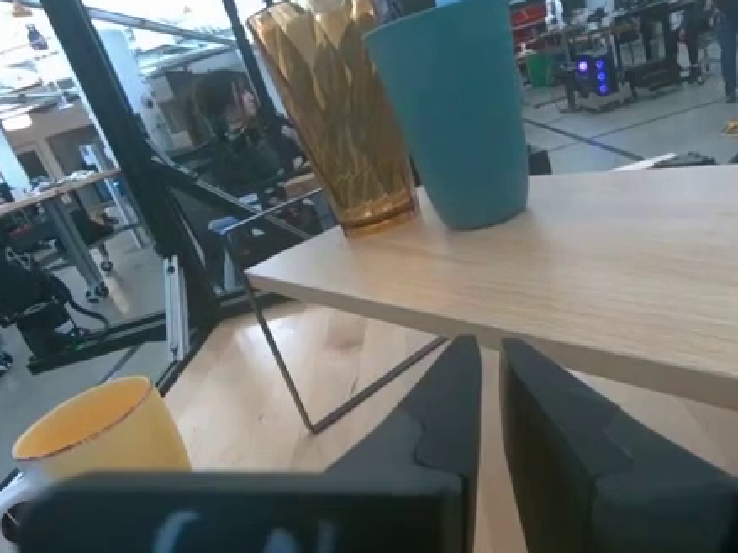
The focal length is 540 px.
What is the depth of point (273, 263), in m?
0.384
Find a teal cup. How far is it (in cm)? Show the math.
Pixel: (441, 51)
Endpoints: (404, 133), (519, 100)
Apparent size = sqrt((519 - 404)^2 + (133 - 100)^2) = 120 px
True size ≈ 7.0 cm
Depth = focal length * true size / apparent size = 540 * 7.0 / 120 = 31.5 cm
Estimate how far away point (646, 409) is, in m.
0.354
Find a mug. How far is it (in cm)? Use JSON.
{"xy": [108, 432], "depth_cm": 30.8}
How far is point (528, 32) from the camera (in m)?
4.180
